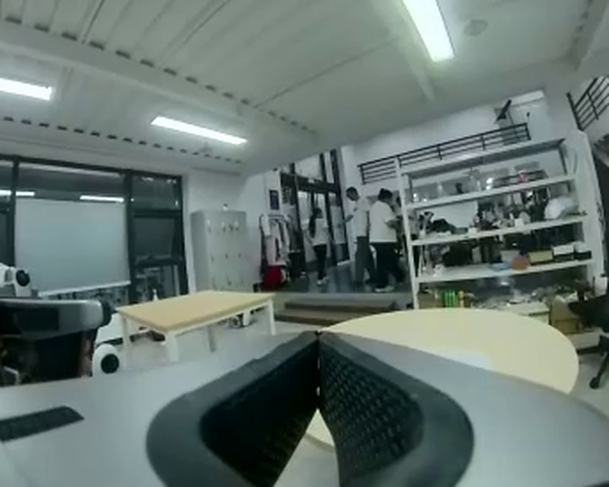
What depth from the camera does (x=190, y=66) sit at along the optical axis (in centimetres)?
214.1

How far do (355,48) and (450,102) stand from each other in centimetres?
167.7

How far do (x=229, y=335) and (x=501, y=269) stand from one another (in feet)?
11.433

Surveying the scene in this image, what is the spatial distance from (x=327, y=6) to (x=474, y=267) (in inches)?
120.81

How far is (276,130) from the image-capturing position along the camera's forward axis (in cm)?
346.3

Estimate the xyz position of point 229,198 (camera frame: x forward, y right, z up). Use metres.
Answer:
(5.149, -1.465, 0.862)

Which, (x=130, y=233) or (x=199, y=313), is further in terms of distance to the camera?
(x=130, y=233)

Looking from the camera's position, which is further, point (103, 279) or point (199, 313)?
point (103, 279)

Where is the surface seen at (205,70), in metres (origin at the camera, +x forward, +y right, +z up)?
(2.224, -0.997, 1.649)

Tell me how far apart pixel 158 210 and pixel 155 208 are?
0.070 metres

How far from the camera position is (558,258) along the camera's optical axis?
2.063m

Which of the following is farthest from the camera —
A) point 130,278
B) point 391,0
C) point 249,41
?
point 130,278

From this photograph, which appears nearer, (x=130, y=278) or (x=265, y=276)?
(x=130, y=278)

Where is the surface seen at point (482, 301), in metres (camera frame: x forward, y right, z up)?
(2.685, 1.964, -0.698)

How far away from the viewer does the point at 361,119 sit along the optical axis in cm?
378.5

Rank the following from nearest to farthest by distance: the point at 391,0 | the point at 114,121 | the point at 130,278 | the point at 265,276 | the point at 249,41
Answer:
the point at 391,0 → the point at 249,41 → the point at 114,121 → the point at 130,278 → the point at 265,276

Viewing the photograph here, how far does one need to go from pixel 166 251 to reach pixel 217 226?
3.486 feet

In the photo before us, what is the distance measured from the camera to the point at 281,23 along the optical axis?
5.692 ft

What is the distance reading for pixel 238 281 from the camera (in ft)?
15.235

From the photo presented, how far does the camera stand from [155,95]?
2.519 meters

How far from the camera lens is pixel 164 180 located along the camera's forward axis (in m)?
4.414

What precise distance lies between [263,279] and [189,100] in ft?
12.353

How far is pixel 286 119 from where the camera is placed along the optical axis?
3592 mm
